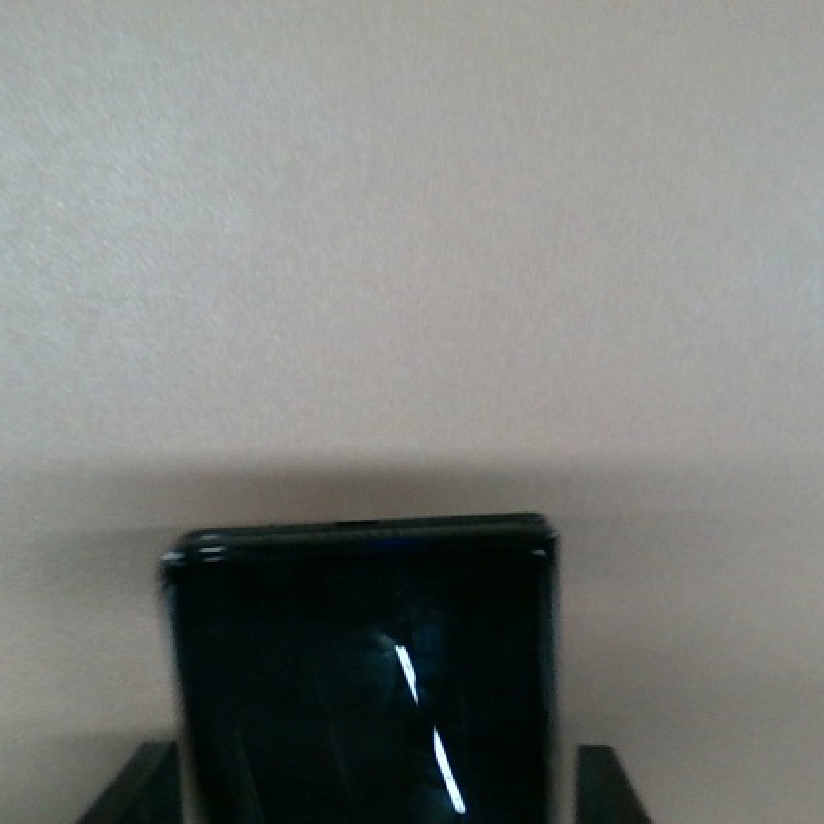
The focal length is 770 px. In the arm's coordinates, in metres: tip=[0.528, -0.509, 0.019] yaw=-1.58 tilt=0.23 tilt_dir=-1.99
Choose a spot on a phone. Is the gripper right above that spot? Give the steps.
Phone: at (365, 661)
Where the gripper would land: (378, 770)
Gap right in the picture ≈ -0.004 m
Gap up in the picture ≈ 0.037 m
Picture right, in the arm's axes = (cos(yaw), sin(yaw)) = (cos(-1.58), sin(-1.58)) = (-0.009, -1.000)
Picture up, in the arm's axes = (-sin(yaw), cos(yaw)) = (1.000, -0.009)
Move = gap right * picture right + gap up * picture up = -0.004 * (-0.009, -1.000) + 0.037 * (1.000, -0.009) = (0.037, 0.004) m
New position = tip + move = (0.528, -0.509) + (0.037, 0.004) = (0.565, -0.505) m
Length of the move = sqrt(0.037^2 + 0.004^2) = 0.037 m
Lined up (within 0.02 m)? 0.037 >= 0.02, so no
